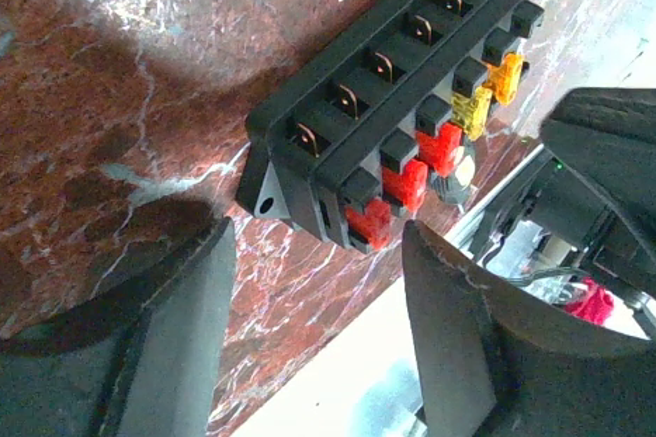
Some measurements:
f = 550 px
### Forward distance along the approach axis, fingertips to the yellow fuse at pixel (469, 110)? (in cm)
2.8 cm

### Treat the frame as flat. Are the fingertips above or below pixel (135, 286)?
above

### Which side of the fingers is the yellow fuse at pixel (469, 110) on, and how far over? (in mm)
49 mm to the right

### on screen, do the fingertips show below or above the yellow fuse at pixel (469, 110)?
below

